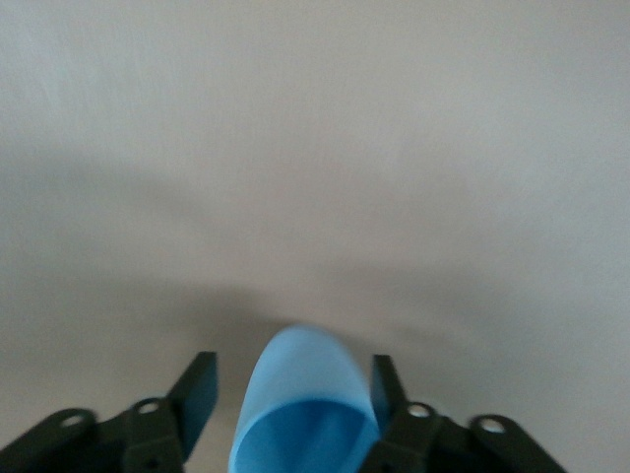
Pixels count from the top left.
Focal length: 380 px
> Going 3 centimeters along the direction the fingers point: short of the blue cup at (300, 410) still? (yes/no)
yes
